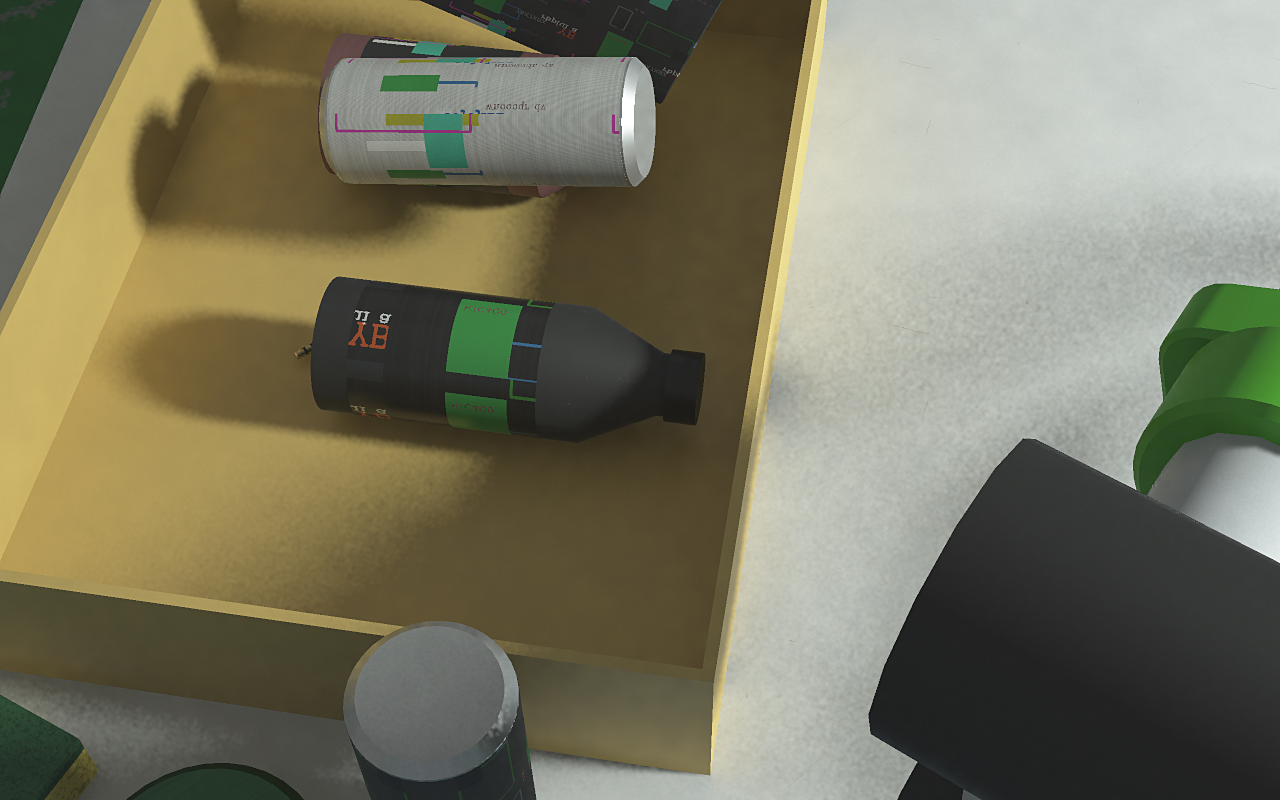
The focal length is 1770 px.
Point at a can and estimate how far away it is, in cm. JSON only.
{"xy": [489, 121], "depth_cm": 71.7}
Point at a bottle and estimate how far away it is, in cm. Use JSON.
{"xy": [492, 363], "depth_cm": 70.2}
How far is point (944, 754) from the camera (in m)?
0.34
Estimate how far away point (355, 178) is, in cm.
74.8
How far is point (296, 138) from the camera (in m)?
0.85
